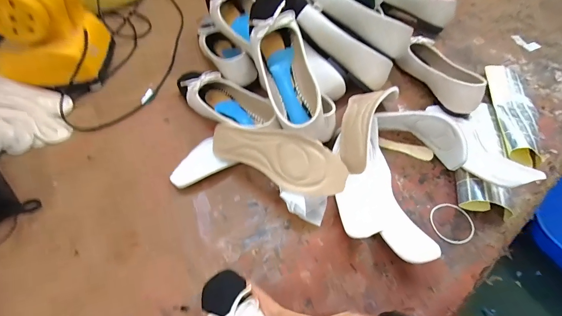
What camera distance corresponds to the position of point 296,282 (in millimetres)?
399

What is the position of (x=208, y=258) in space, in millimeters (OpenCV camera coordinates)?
(-104, 143, 413)

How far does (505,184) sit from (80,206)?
0.633m

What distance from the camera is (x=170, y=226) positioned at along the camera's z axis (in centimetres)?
44.5

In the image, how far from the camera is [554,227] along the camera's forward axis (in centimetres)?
120.2

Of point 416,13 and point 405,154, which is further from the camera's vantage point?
point 416,13

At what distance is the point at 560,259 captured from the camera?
40.43 inches

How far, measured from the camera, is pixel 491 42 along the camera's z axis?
710 millimetres

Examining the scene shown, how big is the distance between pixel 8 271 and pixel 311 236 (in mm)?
418

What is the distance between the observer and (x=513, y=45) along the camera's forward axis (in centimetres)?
69.2

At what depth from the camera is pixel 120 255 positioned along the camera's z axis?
0.421 metres

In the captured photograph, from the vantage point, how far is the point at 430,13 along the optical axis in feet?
2.366

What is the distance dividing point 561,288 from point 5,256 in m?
1.531

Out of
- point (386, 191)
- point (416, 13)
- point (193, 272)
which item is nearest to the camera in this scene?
point (193, 272)

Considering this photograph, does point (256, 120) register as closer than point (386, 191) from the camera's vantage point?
No

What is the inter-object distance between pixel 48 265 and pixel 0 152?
0.252 meters

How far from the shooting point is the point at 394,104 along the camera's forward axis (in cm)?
57.7

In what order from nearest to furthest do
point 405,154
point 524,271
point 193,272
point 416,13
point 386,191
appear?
1. point 193,272
2. point 386,191
3. point 405,154
4. point 416,13
5. point 524,271

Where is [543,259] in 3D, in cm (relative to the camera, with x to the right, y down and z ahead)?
(96.5, 37.4, 106.6)

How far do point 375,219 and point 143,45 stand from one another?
26.11 inches

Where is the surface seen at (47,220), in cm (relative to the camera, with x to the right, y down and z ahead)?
(-35.3, 9.4, 43.8)

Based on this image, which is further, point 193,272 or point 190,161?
point 190,161

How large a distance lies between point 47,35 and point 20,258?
0.408 m
